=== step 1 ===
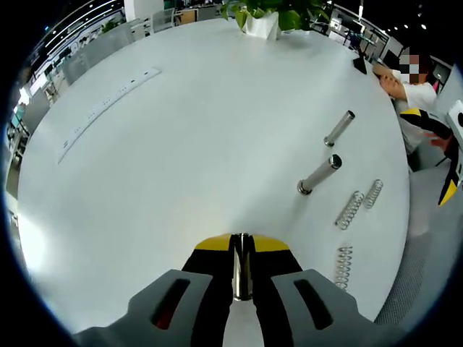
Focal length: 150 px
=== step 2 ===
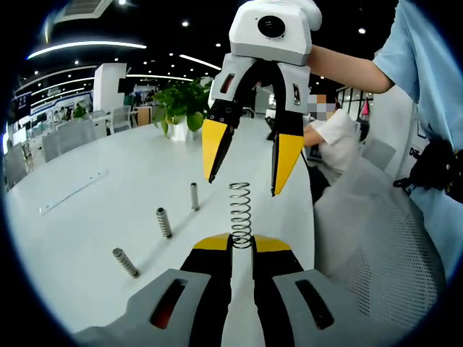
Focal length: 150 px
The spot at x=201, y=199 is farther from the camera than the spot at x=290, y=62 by 7.9 inches.
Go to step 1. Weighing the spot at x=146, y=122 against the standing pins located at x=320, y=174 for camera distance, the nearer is the standing pins located at x=320, y=174.
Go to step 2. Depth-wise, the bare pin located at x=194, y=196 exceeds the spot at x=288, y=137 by 6.3 inches.
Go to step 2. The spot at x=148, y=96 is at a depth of 188.0 inches.
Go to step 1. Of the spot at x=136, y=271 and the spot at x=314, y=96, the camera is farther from the spot at x=314, y=96.
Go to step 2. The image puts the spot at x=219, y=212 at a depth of 11.2 inches.
